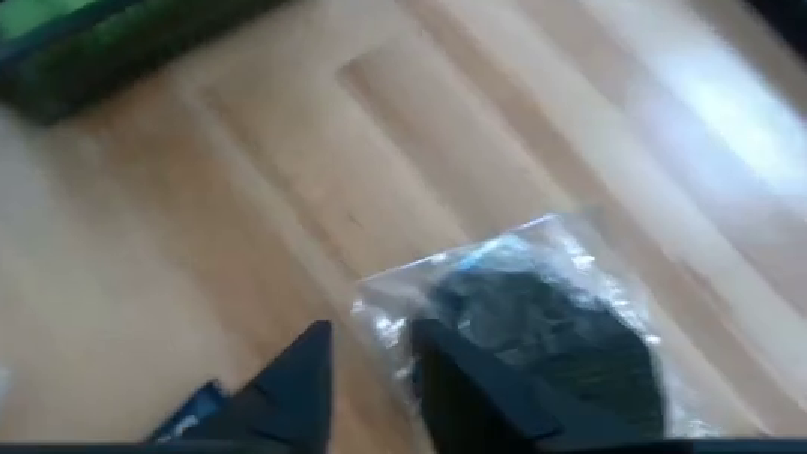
**Question:** What lateral correction lines the TCP up with the black basket @ <47, 71>?
(A) left by 9.7 cm
(B) right by 9.7 cm
**Answer:** (A)

**Question:** vertical distance from gripper axis to the black basket @ <47, 71> (end-effector frame)?
(A) down by 5.6 cm
(B) up by 5.6 cm
**Answer:** (B)

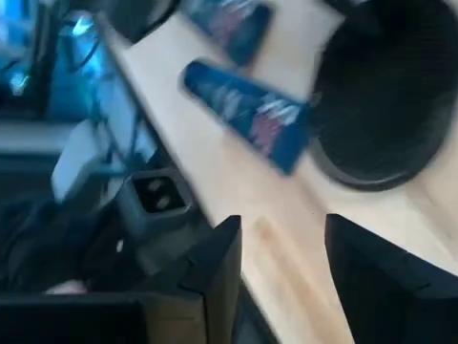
**Question:** What lateral correction lines the TCP up with the dark round brush?
(A) left by 5.2 cm
(B) right by 5.2 cm
**Answer:** (B)

**Question:** vertical distance from gripper axis to the dark round brush (end-effector frame)?
(A) down by 4.2 cm
(B) up by 4.2 cm
**Answer:** (B)

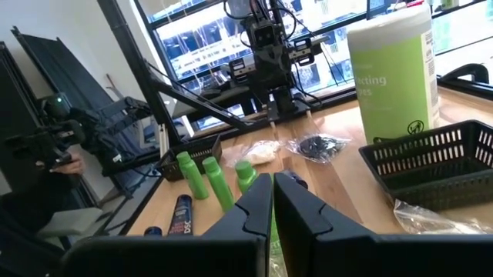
**Question:** What lateral correction lines the TCP up with the green bottle @ <192, 175>?
(A) left by 12.2 cm
(B) right by 12.2 cm
**Answer:** (A)

